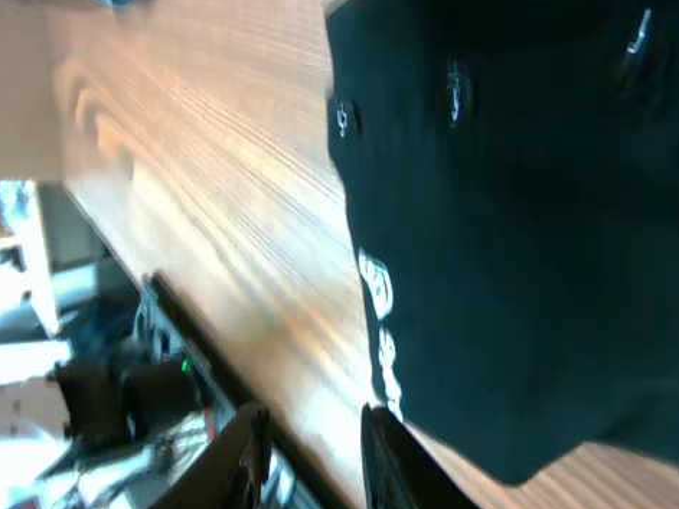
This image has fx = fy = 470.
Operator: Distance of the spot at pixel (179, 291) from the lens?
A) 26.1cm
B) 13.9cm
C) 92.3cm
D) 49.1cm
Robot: D) 49.1cm
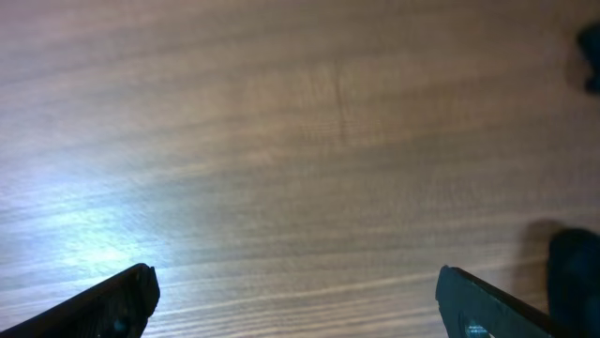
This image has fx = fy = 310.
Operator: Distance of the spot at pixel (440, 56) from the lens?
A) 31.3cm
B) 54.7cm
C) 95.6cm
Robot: A) 31.3cm
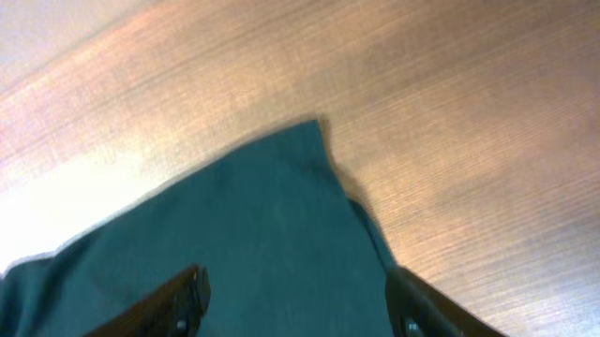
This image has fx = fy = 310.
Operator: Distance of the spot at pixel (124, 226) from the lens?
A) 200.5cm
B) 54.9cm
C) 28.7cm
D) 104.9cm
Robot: C) 28.7cm
